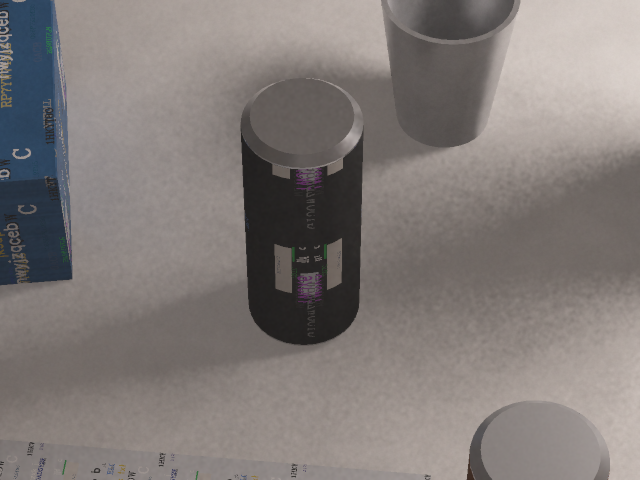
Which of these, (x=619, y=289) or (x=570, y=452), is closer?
(x=570, y=452)

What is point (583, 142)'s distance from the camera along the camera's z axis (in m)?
1.047

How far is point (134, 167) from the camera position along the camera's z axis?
1.036 metres

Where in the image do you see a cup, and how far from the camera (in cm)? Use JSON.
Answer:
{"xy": [446, 71], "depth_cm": 99.1}

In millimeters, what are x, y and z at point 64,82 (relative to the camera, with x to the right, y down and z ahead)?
(-133, -82, 1057)

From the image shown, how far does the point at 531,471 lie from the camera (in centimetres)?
76.0

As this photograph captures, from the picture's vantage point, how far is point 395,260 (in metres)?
0.997

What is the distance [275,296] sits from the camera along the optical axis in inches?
36.80

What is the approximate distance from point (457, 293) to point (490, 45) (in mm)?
121

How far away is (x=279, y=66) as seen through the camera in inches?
42.58

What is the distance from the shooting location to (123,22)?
1.103 m

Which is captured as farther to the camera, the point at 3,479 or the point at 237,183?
the point at 237,183

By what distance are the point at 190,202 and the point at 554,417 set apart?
30.3 centimetres

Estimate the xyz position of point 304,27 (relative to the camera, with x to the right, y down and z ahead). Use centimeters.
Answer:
(-0.8, -11.5, 110.0)

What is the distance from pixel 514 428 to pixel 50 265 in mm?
296

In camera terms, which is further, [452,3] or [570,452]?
[452,3]

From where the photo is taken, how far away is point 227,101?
3.495 ft

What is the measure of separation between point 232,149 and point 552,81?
0.174m
